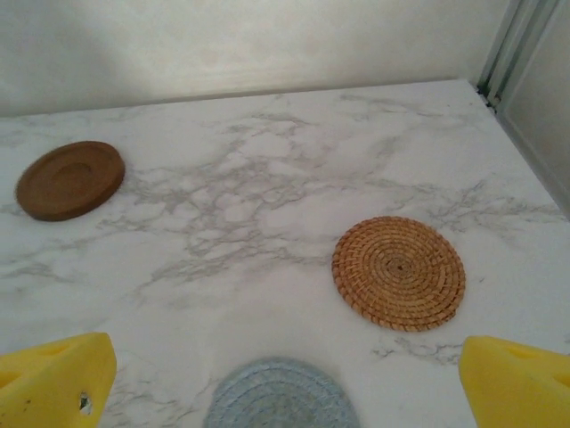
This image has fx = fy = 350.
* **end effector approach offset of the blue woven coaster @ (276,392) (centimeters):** 9.8
